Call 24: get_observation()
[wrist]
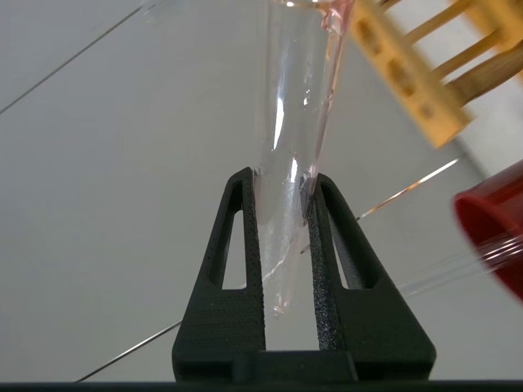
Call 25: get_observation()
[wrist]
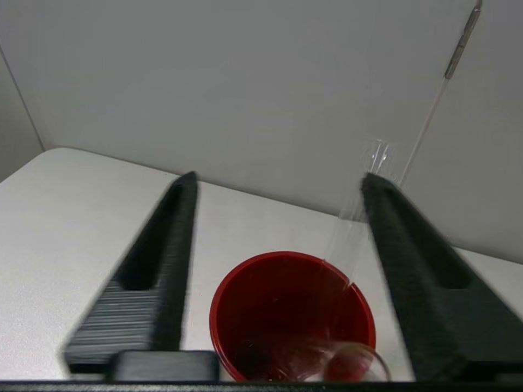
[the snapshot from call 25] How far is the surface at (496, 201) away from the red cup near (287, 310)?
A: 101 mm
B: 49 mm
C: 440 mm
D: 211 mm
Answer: D
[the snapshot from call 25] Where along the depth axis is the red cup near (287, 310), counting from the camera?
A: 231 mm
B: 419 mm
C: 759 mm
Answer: A
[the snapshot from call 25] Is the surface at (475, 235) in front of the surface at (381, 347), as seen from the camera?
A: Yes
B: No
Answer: B
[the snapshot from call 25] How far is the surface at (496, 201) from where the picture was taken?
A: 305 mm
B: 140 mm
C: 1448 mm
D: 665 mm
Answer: A
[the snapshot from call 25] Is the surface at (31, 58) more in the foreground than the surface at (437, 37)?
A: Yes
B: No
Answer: B
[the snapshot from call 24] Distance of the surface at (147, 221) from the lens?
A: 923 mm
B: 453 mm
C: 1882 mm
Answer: B
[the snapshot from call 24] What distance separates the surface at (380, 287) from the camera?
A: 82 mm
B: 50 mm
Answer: A
